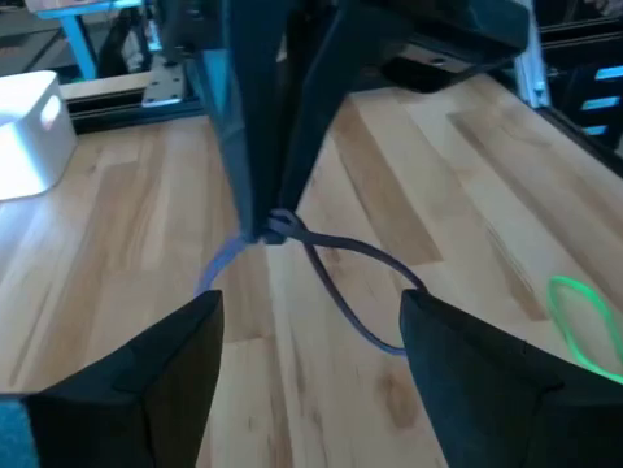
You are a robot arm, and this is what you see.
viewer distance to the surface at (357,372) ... 26 centimeters
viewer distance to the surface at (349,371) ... 26 centimeters
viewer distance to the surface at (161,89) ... 54 centimeters
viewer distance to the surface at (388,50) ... 14 centimeters
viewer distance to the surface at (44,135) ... 41 centimeters
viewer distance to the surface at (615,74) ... 58 centimeters
